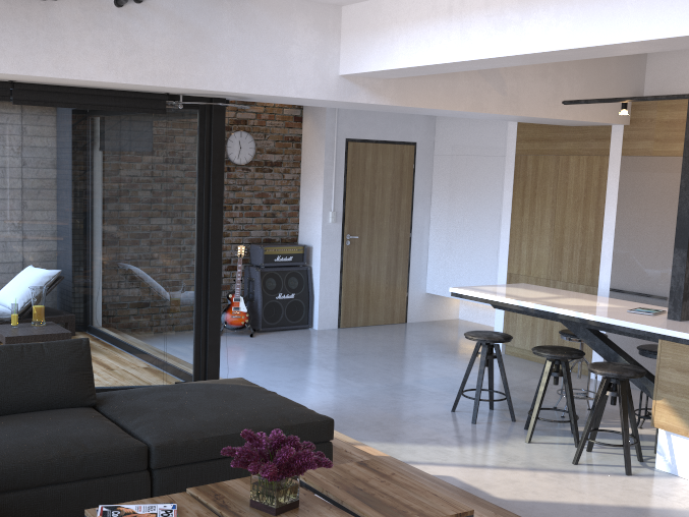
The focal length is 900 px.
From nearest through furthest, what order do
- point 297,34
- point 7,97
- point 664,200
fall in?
point 7,97, point 297,34, point 664,200

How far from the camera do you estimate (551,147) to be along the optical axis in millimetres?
8603

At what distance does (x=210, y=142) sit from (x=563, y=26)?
261cm

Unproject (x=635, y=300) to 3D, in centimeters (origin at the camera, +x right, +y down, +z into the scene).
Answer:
(248, 37, 787)

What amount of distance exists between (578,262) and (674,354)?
287 centimetres

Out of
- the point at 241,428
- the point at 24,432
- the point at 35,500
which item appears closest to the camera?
the point at 35,500

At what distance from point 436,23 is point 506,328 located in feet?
14.5

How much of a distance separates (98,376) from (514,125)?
4.87m

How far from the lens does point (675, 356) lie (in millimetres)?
5538

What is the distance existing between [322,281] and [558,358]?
431 cm

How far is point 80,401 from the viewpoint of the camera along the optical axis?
14.7 ft

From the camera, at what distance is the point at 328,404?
22.7 ft

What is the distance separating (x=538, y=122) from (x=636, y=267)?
149 cm

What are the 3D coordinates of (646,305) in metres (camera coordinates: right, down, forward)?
(2.15, 0.34, 6.57)

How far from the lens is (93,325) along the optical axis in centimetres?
611

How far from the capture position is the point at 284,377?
775 cm

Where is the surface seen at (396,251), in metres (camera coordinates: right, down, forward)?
(0.60, -0.07, 10.59)

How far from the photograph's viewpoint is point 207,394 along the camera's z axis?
15.7 ft

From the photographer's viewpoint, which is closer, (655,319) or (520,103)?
(655,319)

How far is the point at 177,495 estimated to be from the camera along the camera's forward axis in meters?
3.36

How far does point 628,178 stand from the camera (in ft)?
26.0

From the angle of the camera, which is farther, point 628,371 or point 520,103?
point 520,103

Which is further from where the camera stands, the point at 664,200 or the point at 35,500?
the point at 664,200
